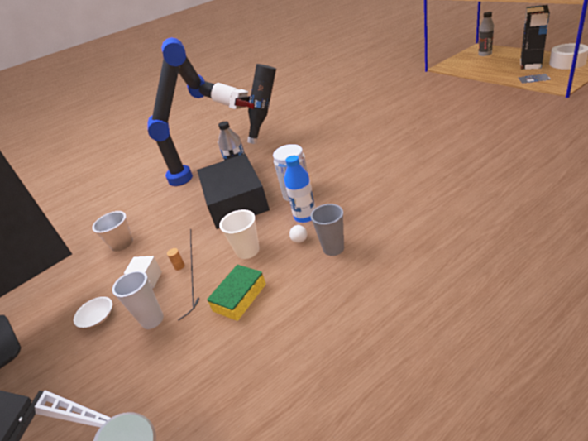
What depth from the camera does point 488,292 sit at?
752mm

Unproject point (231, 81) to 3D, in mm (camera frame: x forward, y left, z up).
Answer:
(1987, 300, 663)

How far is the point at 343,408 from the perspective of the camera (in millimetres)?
643

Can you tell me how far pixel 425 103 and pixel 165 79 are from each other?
0.834 m

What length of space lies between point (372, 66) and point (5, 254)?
1483 mm

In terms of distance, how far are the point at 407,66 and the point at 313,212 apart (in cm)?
109.3

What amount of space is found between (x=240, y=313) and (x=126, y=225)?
0.439m

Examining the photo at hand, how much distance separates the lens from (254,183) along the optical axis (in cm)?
106.0

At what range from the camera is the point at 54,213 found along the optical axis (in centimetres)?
131.2

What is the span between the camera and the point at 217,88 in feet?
4.140

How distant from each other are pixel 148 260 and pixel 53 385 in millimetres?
293

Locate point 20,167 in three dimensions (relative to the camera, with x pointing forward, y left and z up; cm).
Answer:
(166.2, 108.1, 21.0)

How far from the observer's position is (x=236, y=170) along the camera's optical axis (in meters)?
1.130

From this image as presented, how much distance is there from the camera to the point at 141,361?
790 mm

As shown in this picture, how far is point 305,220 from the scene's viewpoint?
1015 millimetres

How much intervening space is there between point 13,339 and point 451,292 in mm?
893

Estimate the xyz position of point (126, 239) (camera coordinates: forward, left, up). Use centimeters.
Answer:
(107.7, 42.7, -4.8)

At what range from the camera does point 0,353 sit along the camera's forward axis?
867 mm
